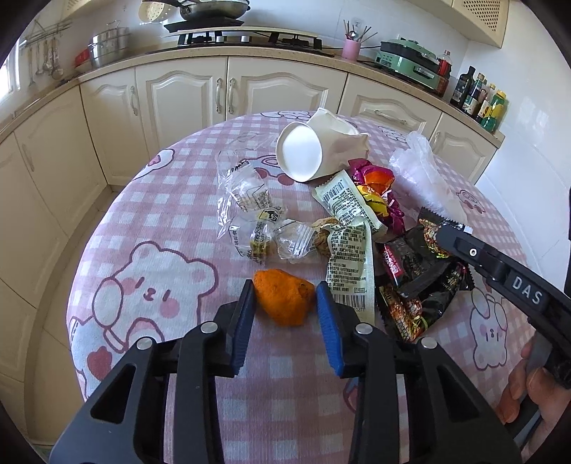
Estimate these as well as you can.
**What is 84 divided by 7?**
84 divided by 7 is 12.

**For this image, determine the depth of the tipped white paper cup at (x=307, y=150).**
18 cm

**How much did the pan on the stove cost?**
Can't tell from the photo

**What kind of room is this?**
A kitchen

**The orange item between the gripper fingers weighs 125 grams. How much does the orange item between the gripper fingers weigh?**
It weighs 125 grams.

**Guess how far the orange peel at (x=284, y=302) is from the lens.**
11 cm

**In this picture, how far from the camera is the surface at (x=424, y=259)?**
13 cm

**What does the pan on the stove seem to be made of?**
It seems to be made of metal.

